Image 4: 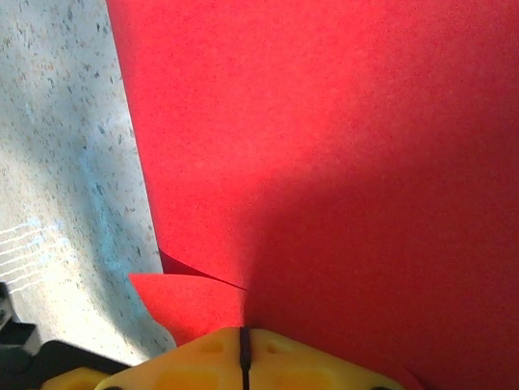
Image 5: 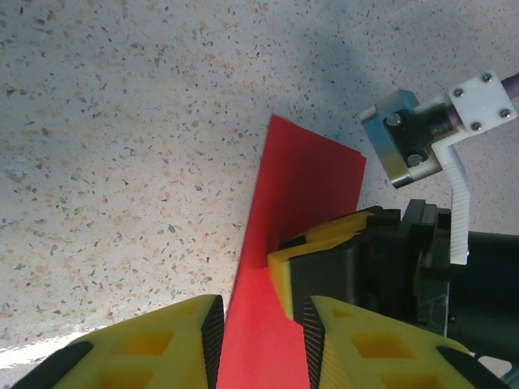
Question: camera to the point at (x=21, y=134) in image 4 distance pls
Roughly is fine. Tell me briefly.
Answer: The point at (x=21, y=134) in image 4 sits about 8 inches away.

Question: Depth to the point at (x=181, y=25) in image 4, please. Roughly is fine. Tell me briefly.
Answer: Depth: 3 inches.

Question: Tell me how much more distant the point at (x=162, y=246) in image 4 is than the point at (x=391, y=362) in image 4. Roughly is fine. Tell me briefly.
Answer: Depth difference is 2 inches.

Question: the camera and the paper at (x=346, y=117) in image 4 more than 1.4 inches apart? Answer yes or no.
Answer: yes

